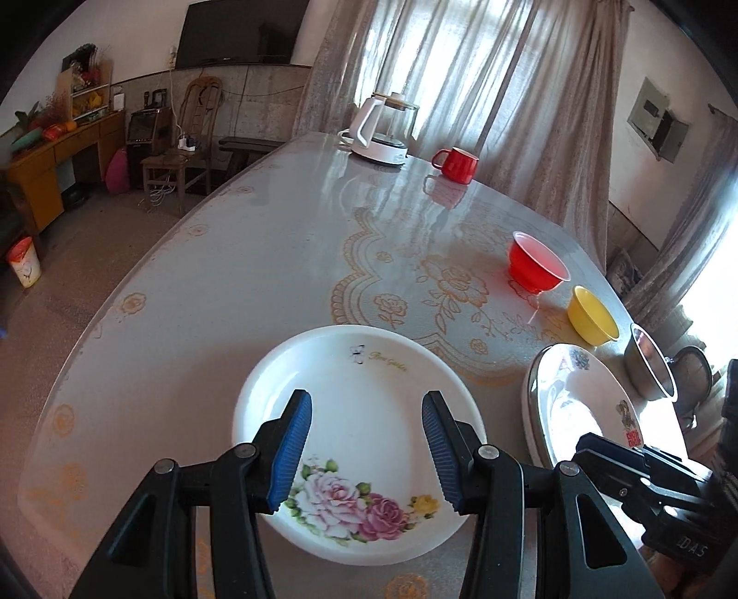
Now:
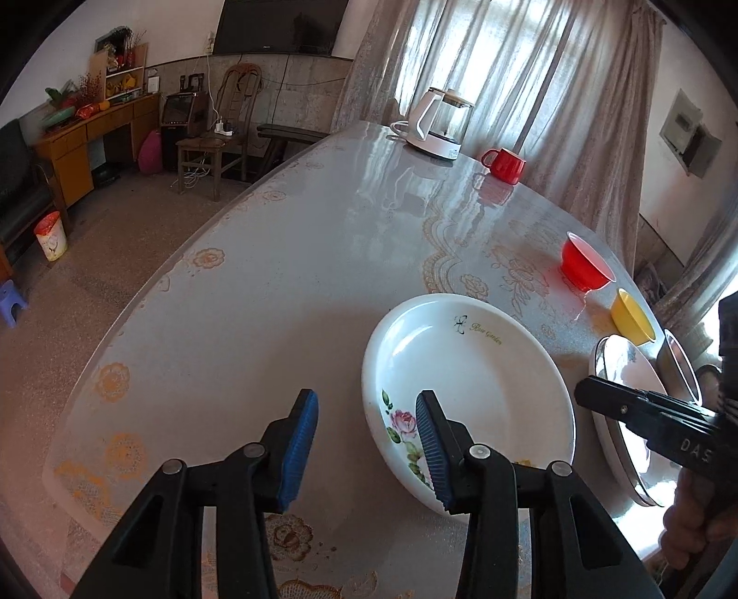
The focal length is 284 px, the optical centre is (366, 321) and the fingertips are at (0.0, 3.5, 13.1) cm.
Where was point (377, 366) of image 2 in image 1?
[247, 409]
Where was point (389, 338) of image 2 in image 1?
[269, 378]
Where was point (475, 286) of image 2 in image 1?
[391, 306]
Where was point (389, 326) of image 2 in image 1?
[267, 367]
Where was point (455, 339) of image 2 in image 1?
[351, 370]
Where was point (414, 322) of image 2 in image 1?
[302, 357]
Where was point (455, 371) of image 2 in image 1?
[350, 404]
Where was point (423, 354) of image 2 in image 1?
[313, 389]
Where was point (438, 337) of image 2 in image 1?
[331, 370]
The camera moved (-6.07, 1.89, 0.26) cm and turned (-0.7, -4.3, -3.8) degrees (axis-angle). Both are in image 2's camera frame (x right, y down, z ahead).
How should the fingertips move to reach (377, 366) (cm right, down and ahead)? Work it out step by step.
In image 1: (247, 409)
Lens distortion: too large to triangulate
Depth ≈ 14.0 cm
Right of the camera = (x - centre x) * depth / focal length = (377 - 366) * 14.0 / 284 = 0.5 cm
Down from the camera = (y - centre y) * depth / focal length = (366 - 321) * 14.0 / 284 = 2.2 cm
Offset = (right, down, depth) - fingertips = (0.5, 2.2, 14.0) - (0.0, 3.5, 13.1) = (0.5, -1.3, 0.9) cm
Between the fingers? maybe
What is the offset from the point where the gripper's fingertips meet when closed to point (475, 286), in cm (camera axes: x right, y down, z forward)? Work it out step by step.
In image 1: (391, 306)
Lens distortion: too large to triangulate
Depth ≈ 26.1 cm
Right of the camera ≈ 10.6 cm
Down from the camera ≈ -3.4 cm
Offset = (right, down, depth) - fingertips = (10.6, -3.4, 26.1) - (0.0, 3.5, 13.1) = (10.6, -6.9, 13.0) cm
Between the fingers? no
